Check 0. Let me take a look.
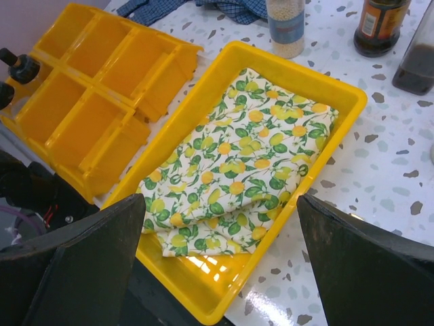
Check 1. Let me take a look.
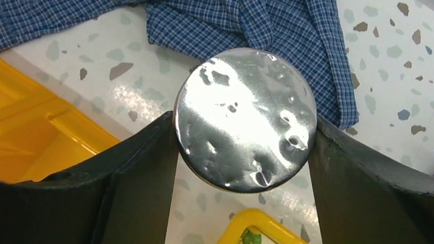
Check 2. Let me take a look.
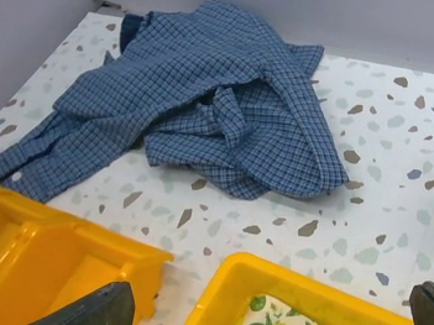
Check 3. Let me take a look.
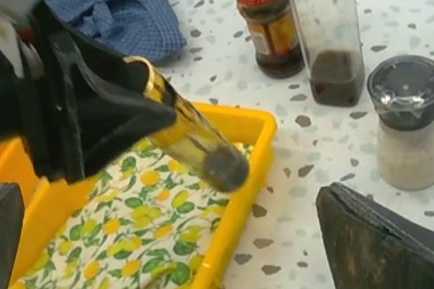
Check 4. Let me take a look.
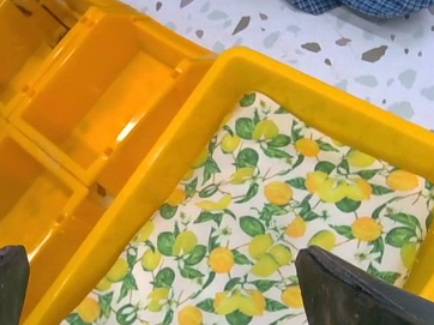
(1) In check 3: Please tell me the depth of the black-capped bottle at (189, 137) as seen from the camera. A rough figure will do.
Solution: 38 centimeters
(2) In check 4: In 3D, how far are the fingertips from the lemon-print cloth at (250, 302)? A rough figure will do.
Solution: 23 centimeters
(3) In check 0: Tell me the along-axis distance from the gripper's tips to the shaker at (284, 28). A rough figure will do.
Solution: 36 centimeters
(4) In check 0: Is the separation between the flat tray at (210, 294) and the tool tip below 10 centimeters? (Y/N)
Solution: N
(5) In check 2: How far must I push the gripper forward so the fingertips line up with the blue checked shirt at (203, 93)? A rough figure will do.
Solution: 38 centimeters
